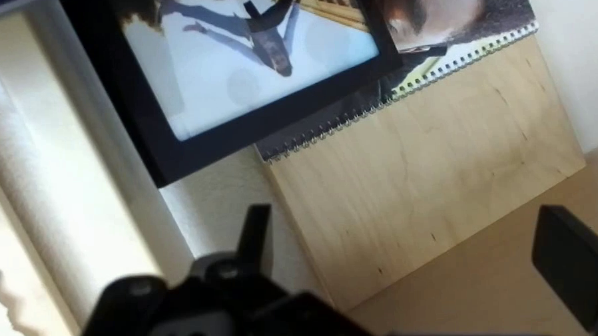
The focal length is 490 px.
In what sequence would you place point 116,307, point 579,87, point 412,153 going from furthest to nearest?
point 579,87 → point 412,153 → point 116,307

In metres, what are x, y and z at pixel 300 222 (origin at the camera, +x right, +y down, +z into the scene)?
(0.002, 0.047, 0.418)

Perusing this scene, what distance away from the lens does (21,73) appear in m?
0.168

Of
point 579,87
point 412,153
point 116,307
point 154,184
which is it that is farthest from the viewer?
point 579,87

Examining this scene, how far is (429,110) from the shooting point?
45.1 centimetres

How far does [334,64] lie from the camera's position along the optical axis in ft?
1.027

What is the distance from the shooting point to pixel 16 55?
0.168 m

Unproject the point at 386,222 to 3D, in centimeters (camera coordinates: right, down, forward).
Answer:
(7.9, 4.9, 44.0)

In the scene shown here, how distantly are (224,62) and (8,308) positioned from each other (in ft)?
0.871

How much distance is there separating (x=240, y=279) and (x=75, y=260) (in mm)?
328

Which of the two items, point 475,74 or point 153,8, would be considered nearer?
point 153,8

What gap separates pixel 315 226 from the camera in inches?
16.61

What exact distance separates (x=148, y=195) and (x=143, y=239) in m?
0.049

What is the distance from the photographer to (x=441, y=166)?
17.92 inches

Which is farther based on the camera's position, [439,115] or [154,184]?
[439,115]

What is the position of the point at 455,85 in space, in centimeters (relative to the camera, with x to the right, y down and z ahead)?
(14.8, -7.8, 45.8)

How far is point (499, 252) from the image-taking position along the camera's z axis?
0.421 meters

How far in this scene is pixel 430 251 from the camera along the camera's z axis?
0.453 metres

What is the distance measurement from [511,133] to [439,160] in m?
0.085

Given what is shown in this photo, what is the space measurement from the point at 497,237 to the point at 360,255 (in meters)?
0.129

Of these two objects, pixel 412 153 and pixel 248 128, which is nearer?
pixel 248 128

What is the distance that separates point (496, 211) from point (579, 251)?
362 mm

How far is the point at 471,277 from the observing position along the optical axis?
0.403m
